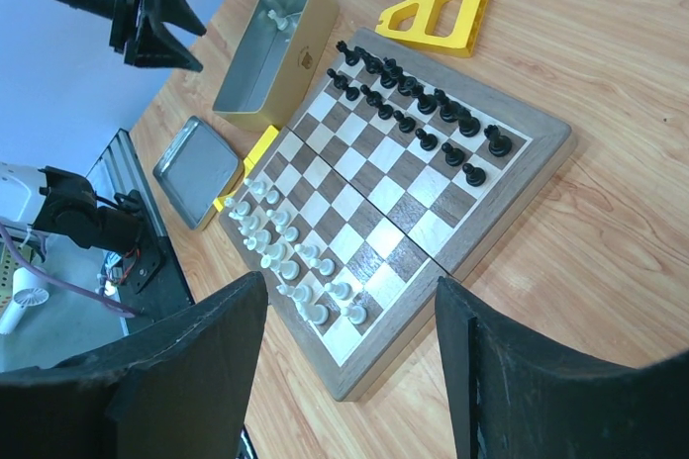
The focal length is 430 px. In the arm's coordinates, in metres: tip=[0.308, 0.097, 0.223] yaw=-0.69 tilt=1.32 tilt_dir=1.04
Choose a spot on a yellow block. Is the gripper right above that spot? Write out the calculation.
Yellow block: at (427, 17)
Spot straight below the gripper: (504, 350)
Offset right in the image ≈ -0.032 m
Offset up in the image ≈ 0.342 m
Image right, in the arm's axes = (cos(yaw), sin(yaw)) = (cos(-0.69), sin(-0.69)) = (0.771, -0.637)
Image up, in the arm's axes = (-sin(yaw), cos(yaw)) = (0.637, 0.771)
Move = offset right × image right + offset up × image up = -0.032 × (0.771, -0.637) + 0.342 × (0.637, 0.771) = (0.193, 0.284) m
New position = tip + move = (0.308, 0.097) + (0.193, 0.284) = (0.501, 0.381) m
Distance to move = √(0.193² + 0.284²) = 0.343 m
Lined up (within 0.02 m)? 0.343 ≥ 0.02, so no
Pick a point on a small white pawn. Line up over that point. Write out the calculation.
Small white pawn: at (340, 289)
Spot straight below the gripper: (504, 350)
Offset right in the image ≈ -0.133 m
Offset up in the image ≈ 0.060 m
Image right, in the arm's axes = (cos(yaw), sin(yaw)) = (cos(-0.69), sin(-0.69)) = (0.771, -0.637)
Image up, in the arm's axes = (-sin(yaw), cos(yaw)) = (0.637, 0.771)
Move = offset right × image right + offset up × image up = -0.133 × (0.771, -0.637) + 0.060 × (0.637, 0.771) = (-0.064, 0.131) m
New position = tip + move = (0.308, 0.097) + (-0.064, 0.131) = (0.244, 0.228) m
Distance to move = √((-0.064)² + 0.131²) = 0.146 m
Lined up before moving (within 0.02 m)? 0.146 ≥ 0.02, so no
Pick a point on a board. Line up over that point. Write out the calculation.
Board: at (386, 208)
Spot straight below the gripper: (504, 350)
Offset right in the image ≈ -0.083 m
Offset up in the image ≈ 0.129 m
Image right, in the arm's axes = (cos(yaw), sin(yaw)) = (cos(-0.69), sin(-0.69)) = (0.771, -0.637)
Image up, in the arm's axes = (-sin(yaw), cos(yaw)) = (0.637, 0.771)
Move = offset right × image right + offset up × image up = -0.083 × (0.771, -0.637) + 0.129 × (0.637, 0.771) = (0.018, 0.152) m
New position = tip + move = (0.308, 0.097) + (0.018, 0.152) = (0.326, 0.249) m
Distance to move = √(0.018² + 0.152²) = 0.153 m
Lined up before moving (within 0.02 m)? 0.153 ≥ 0.02, so no
